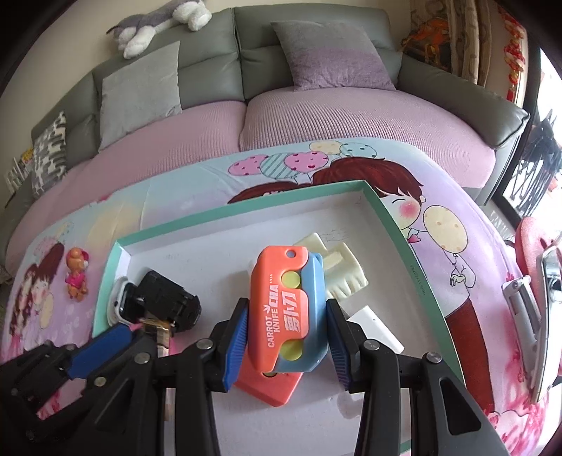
checking depth order, pixel [214, 210] or pixel [387, 266] nearer the camera? -> pixel [387, 266]
Can you tell how far pixel [210, 179] is from the camera in centimeters? Digits only. -> 29.2
Need depth of pixel [375, 148] from the camera. Use centimeters. Digits only. -> 30.3
Estimate the distance from the camera to pixel [170, 283]. Use centimeters. Digits only. -> 16.4
